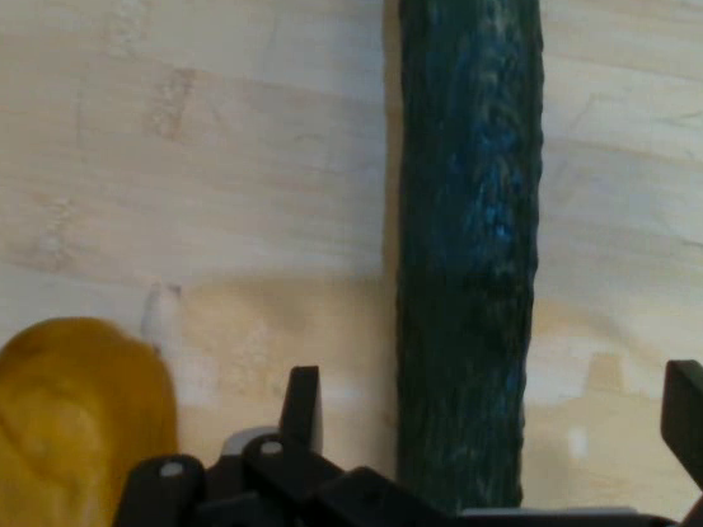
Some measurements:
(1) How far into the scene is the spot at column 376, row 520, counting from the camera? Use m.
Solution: 0.102m
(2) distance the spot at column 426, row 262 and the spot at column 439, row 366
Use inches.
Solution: 1.1in
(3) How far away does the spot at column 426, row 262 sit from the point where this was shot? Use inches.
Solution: 7.8in
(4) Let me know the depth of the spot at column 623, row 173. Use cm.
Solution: 23.1cm
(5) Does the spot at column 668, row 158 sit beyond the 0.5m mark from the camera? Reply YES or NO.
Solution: NO
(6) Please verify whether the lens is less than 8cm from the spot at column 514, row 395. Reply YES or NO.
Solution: NO
